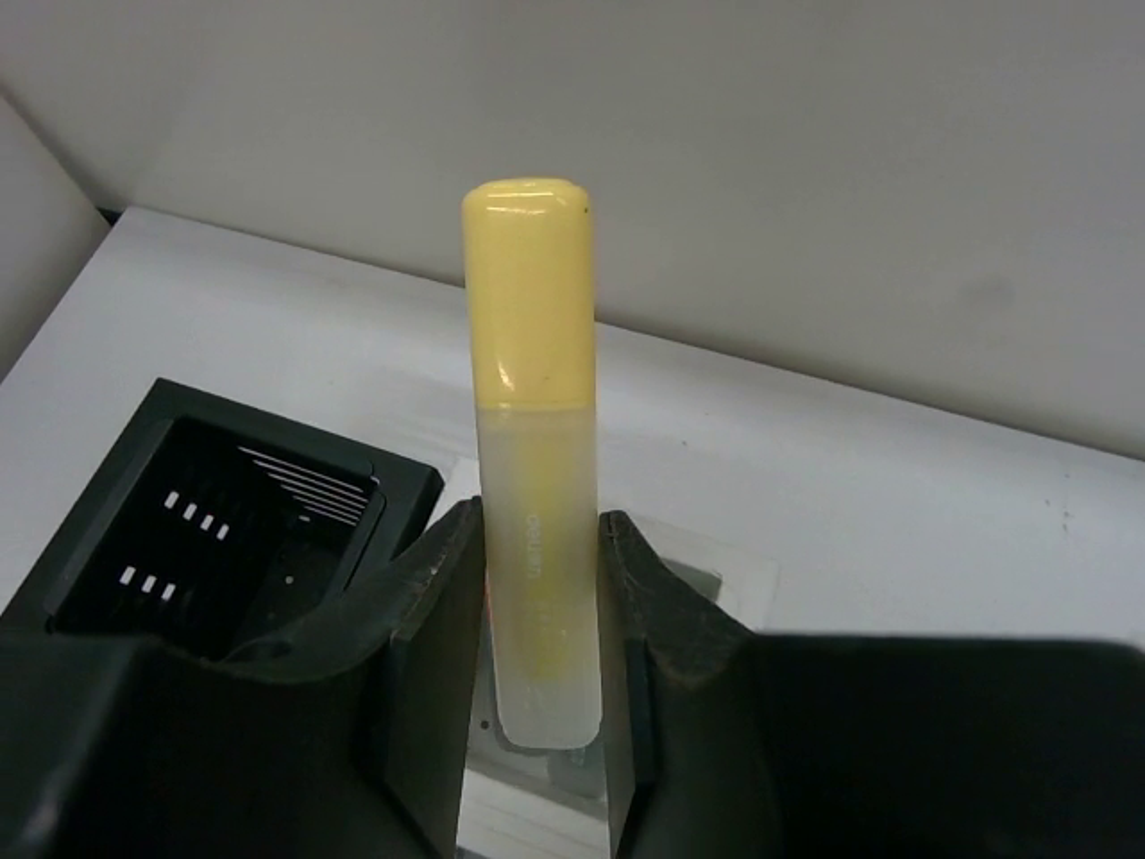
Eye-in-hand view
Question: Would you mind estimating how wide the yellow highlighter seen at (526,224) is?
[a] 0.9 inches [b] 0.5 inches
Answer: a

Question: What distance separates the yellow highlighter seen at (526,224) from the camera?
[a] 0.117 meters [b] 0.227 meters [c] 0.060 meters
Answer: a

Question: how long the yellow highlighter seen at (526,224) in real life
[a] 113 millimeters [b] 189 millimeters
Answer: a

